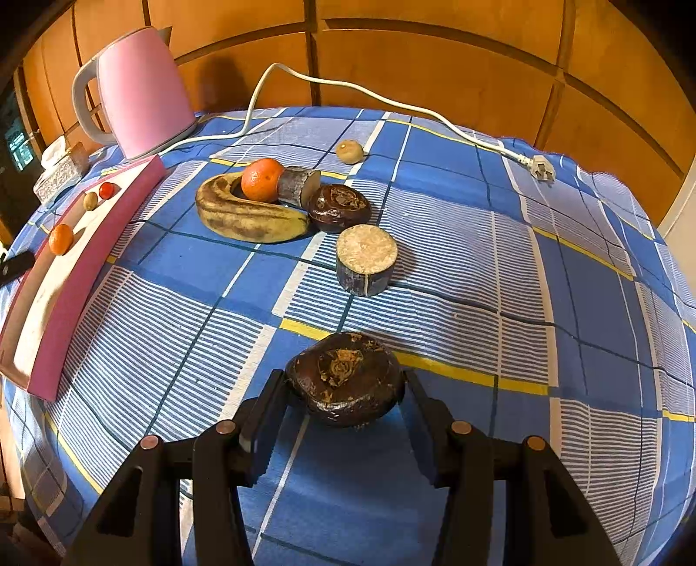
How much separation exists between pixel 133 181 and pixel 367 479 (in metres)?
0.330

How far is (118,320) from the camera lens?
0.470 ft

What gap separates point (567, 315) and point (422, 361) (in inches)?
5.01

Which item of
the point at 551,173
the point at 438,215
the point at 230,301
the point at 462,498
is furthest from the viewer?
the point at 551,173

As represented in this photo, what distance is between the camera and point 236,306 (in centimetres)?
15.4

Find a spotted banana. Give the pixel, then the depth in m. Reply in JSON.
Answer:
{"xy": [247, 220], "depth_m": 0.166}

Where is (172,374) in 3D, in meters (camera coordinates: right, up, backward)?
(-0.098, -0.041, -0.128)

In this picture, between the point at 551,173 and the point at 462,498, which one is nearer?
the point at 462,498

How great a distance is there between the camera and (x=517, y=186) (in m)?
0.229

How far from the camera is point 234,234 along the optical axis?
6.80 inches

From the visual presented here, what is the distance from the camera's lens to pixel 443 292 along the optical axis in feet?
0.521

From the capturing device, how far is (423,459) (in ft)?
0.243

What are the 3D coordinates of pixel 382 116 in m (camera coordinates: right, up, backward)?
(0.055, 0.260, -0.304)

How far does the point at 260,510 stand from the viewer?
0.298ft

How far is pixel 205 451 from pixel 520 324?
17.8 centimetres

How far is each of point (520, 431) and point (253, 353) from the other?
15.2 centimetres

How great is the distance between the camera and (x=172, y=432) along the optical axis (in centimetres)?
10.8

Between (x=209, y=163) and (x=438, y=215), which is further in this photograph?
(x=209, y=163)
